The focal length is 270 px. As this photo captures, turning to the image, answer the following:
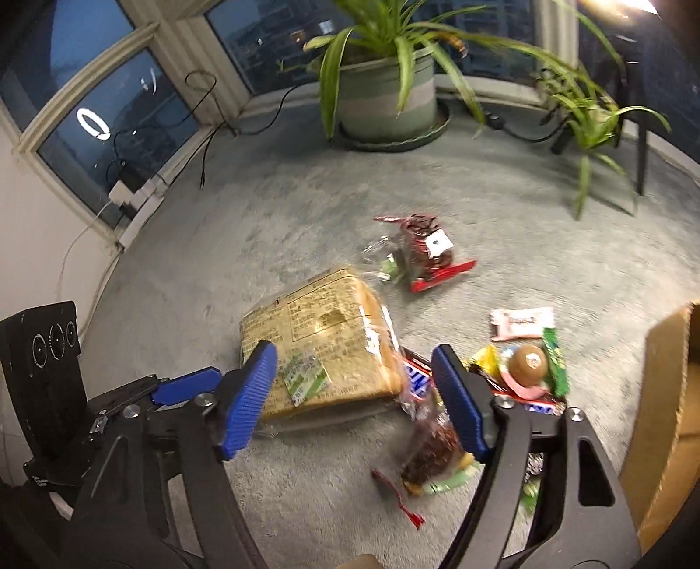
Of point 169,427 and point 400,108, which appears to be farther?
point 400,108

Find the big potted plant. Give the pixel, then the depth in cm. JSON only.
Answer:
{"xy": [389, 91], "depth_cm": 22.6}

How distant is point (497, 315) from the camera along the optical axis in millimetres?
171

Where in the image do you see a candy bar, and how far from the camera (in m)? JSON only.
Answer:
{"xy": [417, 378], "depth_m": 0.153}

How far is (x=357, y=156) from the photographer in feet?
1.007

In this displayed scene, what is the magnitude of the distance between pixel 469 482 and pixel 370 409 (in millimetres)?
88

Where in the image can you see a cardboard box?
(660, 420)

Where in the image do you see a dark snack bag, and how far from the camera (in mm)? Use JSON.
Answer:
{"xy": [432, 451], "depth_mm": 111}

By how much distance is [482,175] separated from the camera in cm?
23.8

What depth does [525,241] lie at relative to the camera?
19.1cm

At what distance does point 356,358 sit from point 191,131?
28.92 inches

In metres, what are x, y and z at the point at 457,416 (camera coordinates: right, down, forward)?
(0.037, 0.049, 0.080)

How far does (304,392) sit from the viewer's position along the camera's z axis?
148 millimetres

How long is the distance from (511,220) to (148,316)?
1.443ft

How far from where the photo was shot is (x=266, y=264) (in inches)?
10.38

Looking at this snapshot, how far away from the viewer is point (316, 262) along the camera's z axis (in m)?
0.245

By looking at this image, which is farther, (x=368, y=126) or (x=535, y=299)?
(x=368, y=126)

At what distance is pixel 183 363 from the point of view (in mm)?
234

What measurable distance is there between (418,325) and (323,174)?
21.4 centimetres

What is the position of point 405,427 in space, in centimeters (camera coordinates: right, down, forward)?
(3.6, 10.0, 15.6)

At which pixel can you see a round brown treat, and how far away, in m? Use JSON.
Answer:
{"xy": [530, 360], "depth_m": 0.135}

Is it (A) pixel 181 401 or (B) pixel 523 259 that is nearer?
(A) pixel 181 401
